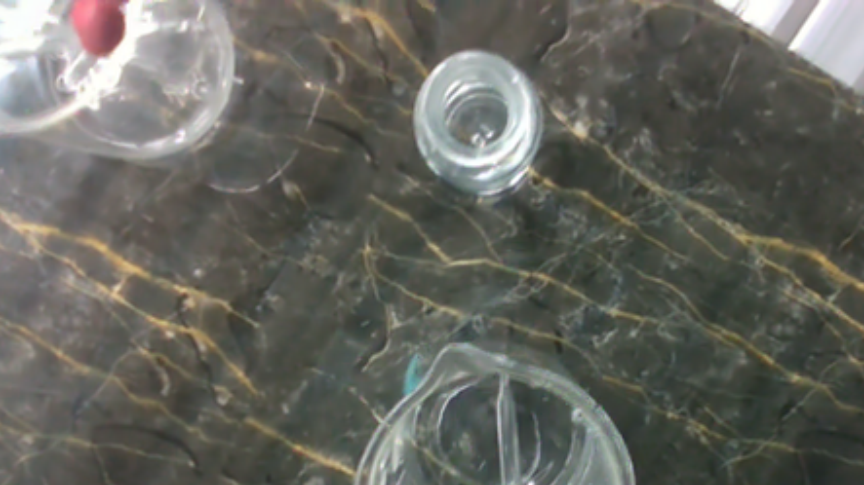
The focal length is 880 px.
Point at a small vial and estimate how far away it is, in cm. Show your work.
Pixel: (476, 108)
Endpoints: (449, 180), (508, 62)
Apparent size = √((508 − 449)² + (180 − 62)²) = 132 px
Real size ≈ 4.6 cm
Distance = focal length × real size / apparent size = 880 × 4.6 / 132 = 30.7 cm
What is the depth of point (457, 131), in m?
0.345
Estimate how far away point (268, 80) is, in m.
0.357
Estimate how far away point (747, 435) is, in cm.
37.8
